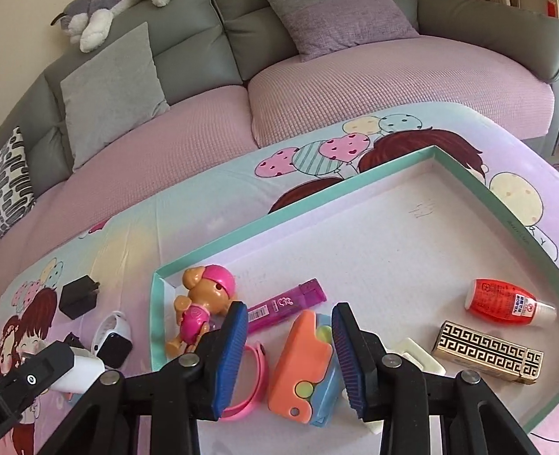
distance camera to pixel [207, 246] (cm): 23.1
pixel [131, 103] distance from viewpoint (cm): 68.6
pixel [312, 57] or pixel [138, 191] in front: pixel [138, 191]
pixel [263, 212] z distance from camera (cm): 28.1
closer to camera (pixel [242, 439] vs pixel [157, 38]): pixel [242, 439]
